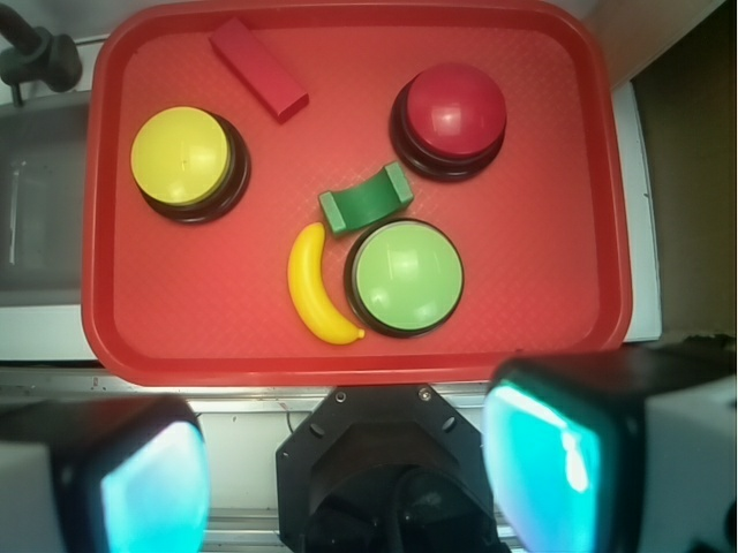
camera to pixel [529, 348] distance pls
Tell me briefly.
11.1 in or so.
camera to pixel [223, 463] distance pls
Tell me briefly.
10.7 in or so.
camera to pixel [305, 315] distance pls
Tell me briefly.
10.2 in or so.
